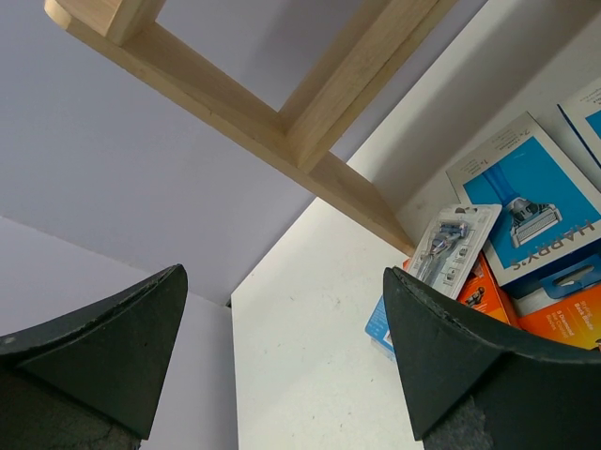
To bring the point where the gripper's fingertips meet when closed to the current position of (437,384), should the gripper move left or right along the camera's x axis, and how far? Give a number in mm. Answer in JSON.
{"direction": "right", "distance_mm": 40}

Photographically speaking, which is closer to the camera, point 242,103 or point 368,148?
point 242,103

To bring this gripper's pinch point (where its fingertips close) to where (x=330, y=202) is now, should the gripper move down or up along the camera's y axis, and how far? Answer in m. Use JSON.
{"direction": "up", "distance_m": 0.048}

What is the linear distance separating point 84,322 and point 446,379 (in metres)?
0.09

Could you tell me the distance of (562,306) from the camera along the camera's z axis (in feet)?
1.02

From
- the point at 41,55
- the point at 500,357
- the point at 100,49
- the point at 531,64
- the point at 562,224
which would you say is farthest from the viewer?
the point at 41,55

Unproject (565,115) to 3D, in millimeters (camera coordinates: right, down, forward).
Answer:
(282, -120, 385)

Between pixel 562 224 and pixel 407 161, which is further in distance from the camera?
pixel 407 161

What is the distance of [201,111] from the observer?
35.1 cm

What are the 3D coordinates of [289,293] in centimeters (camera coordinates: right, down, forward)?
(-1.7, 12.3, 70.6)

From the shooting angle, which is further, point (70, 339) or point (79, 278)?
point (79, 278)

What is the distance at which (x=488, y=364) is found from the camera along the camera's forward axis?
2.62 inches

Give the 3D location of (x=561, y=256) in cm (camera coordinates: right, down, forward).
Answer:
(23.0, 2.4, 32.0)

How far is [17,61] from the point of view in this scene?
1.832 feet

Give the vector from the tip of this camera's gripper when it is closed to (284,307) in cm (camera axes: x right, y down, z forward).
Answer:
(-2.2, 13.2, 55.3)

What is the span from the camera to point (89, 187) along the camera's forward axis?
69.1cm

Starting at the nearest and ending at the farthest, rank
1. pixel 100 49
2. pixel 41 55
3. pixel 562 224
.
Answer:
pixel 100 49 → pixel 562 224 → pixel 41 55

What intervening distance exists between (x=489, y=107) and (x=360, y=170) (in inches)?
9.93

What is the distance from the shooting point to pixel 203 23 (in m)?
0.59

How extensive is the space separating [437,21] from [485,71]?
0.27 metres

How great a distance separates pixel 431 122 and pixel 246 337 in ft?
1.77

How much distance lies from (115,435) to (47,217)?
761mm

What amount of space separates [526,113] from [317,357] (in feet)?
1.41

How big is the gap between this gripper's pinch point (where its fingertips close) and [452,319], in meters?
0.07

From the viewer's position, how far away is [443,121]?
582 mm

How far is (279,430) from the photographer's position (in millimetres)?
554

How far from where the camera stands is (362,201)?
0.50 meters
